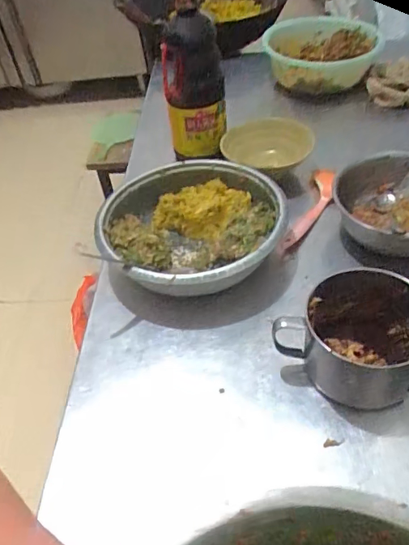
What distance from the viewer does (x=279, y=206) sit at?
0.720 metres

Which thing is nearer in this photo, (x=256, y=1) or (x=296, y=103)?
(x=296, y=103)

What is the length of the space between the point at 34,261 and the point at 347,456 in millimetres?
1580

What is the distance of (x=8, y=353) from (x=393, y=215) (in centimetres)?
152.8

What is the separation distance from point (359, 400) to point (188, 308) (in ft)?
0.930

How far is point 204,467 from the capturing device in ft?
1.794

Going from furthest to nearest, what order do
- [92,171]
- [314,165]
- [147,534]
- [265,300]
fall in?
[92,171] → [314,165] → [265,300] → [147,534]

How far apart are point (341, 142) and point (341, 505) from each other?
2.806 feet

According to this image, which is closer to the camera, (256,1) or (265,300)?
(265,300)

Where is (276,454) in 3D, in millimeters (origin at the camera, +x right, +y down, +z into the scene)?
(82, 207, 538)

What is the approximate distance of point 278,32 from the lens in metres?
1.175

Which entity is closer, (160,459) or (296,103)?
(160,459)

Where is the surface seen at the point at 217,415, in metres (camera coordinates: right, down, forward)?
(0.016, 0.175, 0.580)

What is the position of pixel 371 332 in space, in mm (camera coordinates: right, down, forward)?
(216, 78, 615)

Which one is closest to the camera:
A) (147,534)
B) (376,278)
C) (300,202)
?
(147,534)

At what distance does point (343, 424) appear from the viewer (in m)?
0.548

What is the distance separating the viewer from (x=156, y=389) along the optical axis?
0.613 m

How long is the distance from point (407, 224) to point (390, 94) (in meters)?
0.484

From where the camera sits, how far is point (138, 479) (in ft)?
1.815

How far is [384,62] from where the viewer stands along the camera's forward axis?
1090mm

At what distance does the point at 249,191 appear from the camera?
802 millimetres

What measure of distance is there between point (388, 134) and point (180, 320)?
64.0cm

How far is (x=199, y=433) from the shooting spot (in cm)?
57.1
